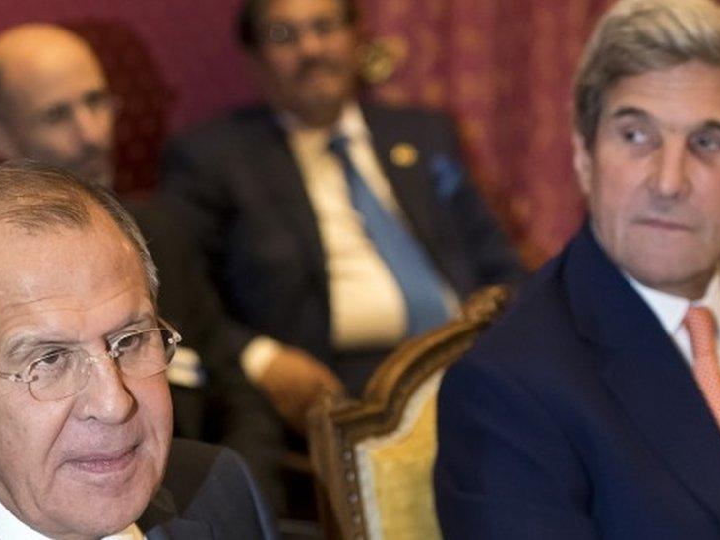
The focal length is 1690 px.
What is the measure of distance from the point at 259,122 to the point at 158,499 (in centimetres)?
247

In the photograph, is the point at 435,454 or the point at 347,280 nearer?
the point at 435,454

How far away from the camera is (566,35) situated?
5.36 m

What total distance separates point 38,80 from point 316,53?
980 millimetres

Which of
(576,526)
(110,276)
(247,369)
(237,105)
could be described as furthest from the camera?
(237,105)

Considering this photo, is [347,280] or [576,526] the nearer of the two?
[576,526]

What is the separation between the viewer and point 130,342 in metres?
2.06

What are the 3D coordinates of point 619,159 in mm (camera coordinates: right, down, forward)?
(426, -181, 2777)

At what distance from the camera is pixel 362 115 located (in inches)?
187

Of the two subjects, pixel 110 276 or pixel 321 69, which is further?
pixel 321 69

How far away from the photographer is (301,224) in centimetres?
444

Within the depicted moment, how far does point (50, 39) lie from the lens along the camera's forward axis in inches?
155

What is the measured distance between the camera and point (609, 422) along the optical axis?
2527 millimetres

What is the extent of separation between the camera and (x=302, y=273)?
14.4 ft

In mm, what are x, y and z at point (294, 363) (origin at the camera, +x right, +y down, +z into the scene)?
(-160, 229, 4141)

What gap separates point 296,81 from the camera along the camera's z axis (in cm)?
462

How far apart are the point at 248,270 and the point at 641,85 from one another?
1820 millimetres

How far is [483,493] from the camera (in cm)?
247

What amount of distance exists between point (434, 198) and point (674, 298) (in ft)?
6.30

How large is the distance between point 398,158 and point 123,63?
0.80 m

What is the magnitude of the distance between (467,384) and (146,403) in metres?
0.64

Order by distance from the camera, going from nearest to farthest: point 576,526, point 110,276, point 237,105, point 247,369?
point 110,276, point 576,526, point 247,369, point 237,105

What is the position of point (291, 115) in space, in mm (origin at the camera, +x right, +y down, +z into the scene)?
(-190, -429, 4692)
